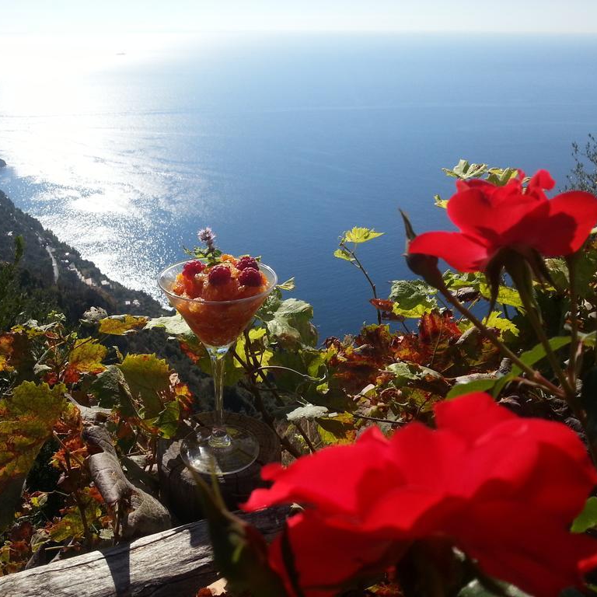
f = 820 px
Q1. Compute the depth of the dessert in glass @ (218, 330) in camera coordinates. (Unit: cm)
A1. I'd estimate 71.2 centimetres.

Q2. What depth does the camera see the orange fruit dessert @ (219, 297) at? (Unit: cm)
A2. Roughly 69.3 centimetres.

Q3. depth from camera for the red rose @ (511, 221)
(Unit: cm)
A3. Maybe 34.7 centimetres.

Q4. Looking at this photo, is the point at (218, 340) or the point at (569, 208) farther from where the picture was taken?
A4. The point at (218, 340).

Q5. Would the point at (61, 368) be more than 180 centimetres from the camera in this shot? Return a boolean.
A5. False

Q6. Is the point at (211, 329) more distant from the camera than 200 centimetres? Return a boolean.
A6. False

